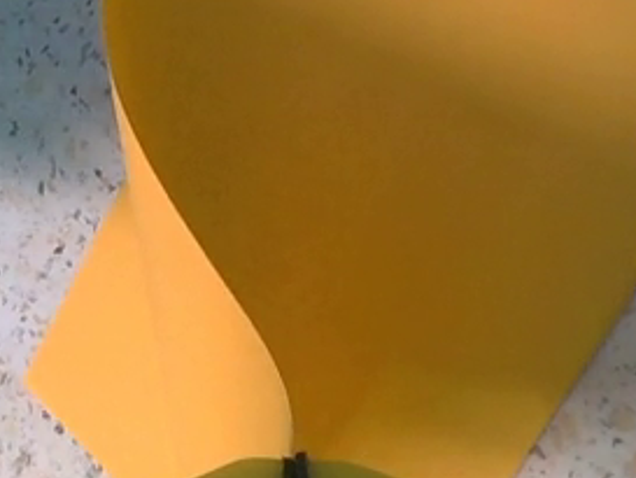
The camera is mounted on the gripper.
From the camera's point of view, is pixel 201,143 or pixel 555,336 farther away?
Pixel 201,143
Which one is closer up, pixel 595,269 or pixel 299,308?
Pixel 595,269
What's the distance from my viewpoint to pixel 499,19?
5.9 in
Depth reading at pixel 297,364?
6.6 in
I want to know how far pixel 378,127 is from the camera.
6.3 in
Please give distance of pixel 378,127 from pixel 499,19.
1.1 in
